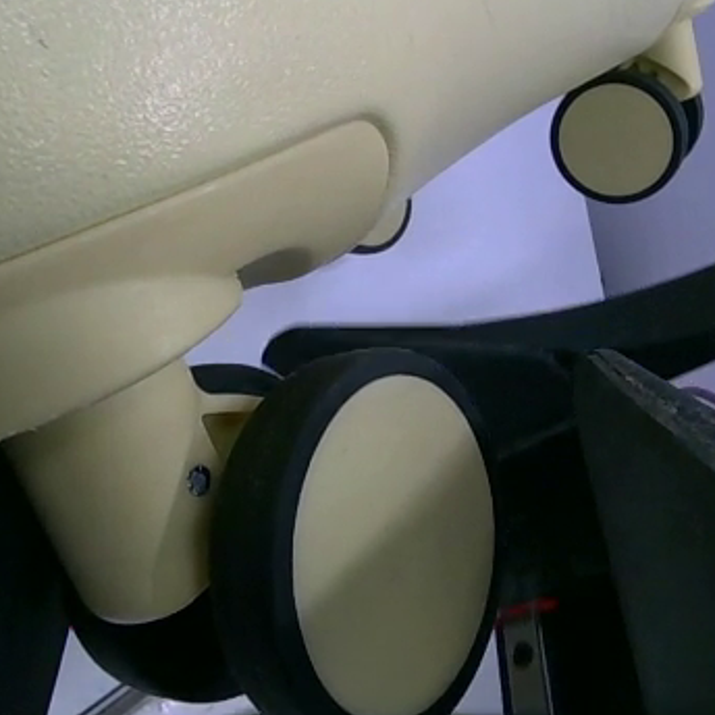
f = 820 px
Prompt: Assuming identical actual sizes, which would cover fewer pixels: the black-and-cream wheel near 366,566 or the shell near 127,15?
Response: The black-and-cream wheel.

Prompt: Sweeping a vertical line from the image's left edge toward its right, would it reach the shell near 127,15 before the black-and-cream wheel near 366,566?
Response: Yes.

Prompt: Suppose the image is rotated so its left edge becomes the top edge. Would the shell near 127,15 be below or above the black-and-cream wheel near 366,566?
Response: Above.

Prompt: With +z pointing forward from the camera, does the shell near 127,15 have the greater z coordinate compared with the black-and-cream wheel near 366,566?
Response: No.

